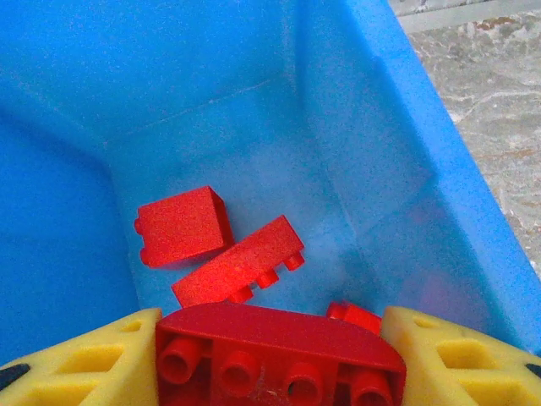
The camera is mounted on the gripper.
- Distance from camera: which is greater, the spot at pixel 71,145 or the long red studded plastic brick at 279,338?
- the spot at pixel 71,145
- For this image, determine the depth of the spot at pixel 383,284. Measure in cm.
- about 16.6cm
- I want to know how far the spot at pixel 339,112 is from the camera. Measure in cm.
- about 13.7cm
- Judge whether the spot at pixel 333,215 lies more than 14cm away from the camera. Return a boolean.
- true
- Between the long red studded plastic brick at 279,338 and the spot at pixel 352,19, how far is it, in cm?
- about 9.0cm
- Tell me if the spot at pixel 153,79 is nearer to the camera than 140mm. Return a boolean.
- false
